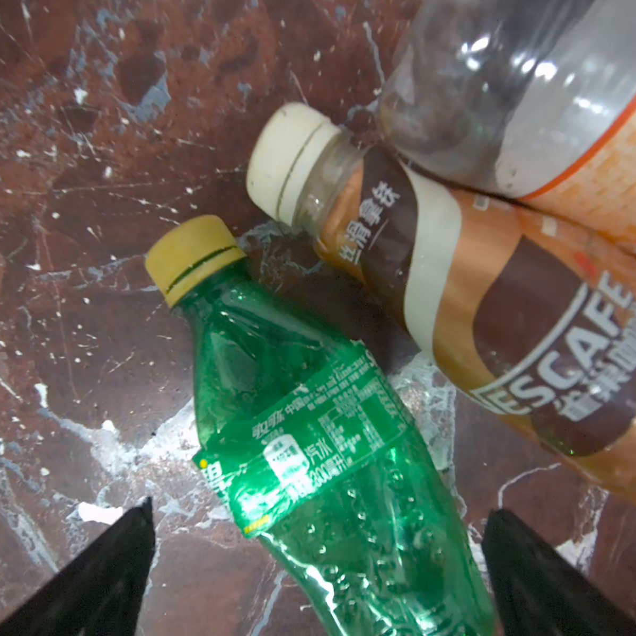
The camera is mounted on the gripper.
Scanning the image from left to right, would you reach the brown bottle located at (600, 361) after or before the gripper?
after
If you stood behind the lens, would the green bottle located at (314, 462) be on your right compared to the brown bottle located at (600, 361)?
no
